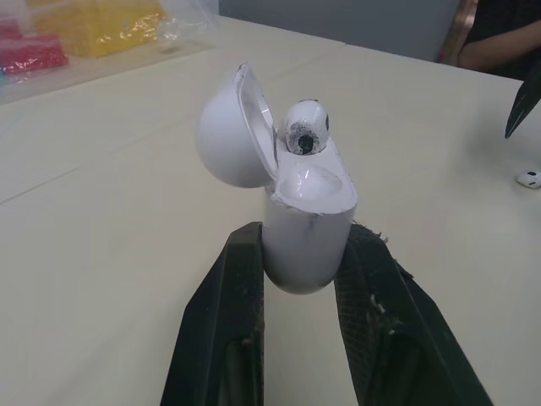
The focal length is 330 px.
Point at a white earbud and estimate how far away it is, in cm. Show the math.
Pixel: (303, 130)
Edges: (303, 101), (303, 154)
Span in the image = 154 - 101 = 53 px
True span: about 1.3 cm
Depth = focal length * true span / span in the image = 330 * 1.3 / 53 = 8.1 cm
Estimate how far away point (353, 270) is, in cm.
7.0
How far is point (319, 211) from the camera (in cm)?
6.5
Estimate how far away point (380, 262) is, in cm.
6.9
